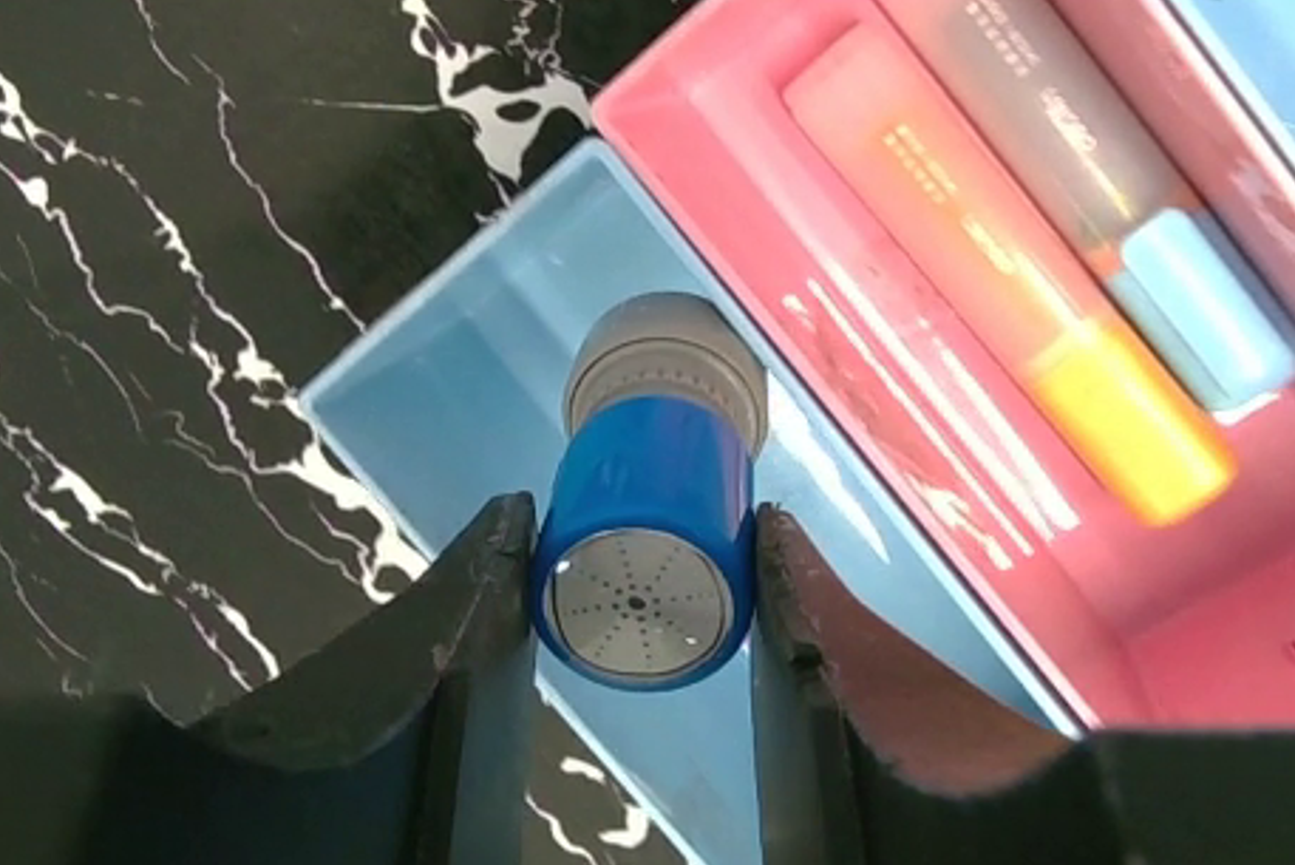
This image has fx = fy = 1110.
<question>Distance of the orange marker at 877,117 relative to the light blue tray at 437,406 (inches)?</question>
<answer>Approximately 4.1 in.</answer>
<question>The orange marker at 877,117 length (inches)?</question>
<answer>Somewhere around 4.6 in.</answer>
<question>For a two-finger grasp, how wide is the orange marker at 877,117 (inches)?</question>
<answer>About 0.9 in across.</answer>
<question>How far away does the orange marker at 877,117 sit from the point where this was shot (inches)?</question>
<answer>Around 8.5 in.</answer>
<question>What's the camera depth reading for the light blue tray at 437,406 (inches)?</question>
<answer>Around 8.8 in.</answer>
